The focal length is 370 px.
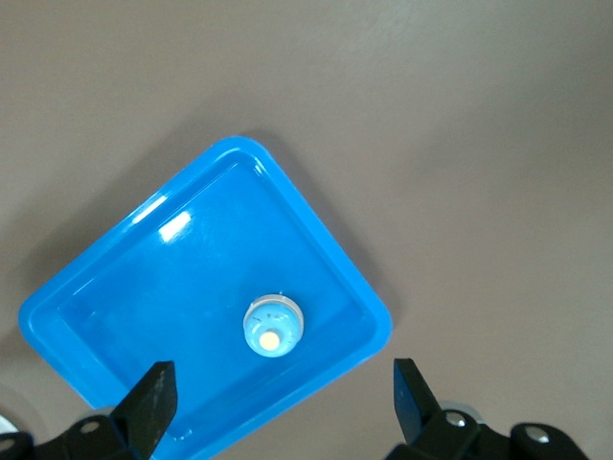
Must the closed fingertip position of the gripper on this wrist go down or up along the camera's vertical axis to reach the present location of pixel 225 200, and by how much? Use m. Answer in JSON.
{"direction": "up", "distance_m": 0.092}

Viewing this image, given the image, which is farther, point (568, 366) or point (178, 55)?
point (568, 366)

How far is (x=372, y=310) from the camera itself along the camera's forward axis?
375mm

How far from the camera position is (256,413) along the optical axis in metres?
0.406

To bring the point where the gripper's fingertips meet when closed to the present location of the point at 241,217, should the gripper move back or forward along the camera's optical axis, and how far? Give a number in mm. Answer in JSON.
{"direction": "forward", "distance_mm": 224}

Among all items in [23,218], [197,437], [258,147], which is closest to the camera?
[258,147]

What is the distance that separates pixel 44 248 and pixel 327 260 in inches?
12.35

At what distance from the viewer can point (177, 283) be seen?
0.405m

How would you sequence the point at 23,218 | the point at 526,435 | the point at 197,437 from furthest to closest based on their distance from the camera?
1. the point at 197,437
2. the point at 23,218
3. the point at 526,435

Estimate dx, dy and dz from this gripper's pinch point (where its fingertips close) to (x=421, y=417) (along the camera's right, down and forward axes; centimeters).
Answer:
(4.6, -0.3, -5.1)

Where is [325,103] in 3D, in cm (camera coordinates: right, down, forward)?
(1.6, -12.6, 36.3)

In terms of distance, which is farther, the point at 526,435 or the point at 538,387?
the point at 538,387

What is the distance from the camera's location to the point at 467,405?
43.1 centimetres

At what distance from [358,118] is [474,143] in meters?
0.118

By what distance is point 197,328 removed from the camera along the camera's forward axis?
0.417 meters

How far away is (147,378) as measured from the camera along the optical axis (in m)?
0.131

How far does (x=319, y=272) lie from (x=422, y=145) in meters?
0.168

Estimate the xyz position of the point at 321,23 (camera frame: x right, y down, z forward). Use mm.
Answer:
(12, -197, 348)

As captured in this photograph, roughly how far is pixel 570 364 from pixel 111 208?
53.6 cm

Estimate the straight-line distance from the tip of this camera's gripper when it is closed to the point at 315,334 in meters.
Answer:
0.259

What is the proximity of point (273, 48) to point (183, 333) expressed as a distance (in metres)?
0.318

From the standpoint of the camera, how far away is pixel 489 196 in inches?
14.85

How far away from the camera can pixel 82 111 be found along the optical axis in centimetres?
37.3

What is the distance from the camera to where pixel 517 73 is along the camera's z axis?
35.1cm

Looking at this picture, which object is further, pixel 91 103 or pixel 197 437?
pixel 197 437

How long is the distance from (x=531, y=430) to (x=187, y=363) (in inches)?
15.69

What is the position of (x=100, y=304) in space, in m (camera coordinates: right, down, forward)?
(-0.234, 0.082, 0.413)
